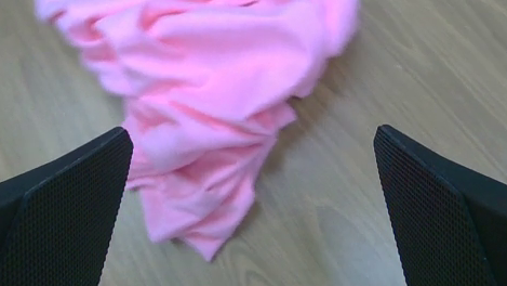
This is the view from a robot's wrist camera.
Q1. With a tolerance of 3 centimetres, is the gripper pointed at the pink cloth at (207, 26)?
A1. No.

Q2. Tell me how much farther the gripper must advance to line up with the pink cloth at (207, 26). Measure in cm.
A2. 12.9 centimetres.

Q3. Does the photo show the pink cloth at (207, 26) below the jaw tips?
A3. No.

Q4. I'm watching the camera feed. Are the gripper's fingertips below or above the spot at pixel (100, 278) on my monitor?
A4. Above.

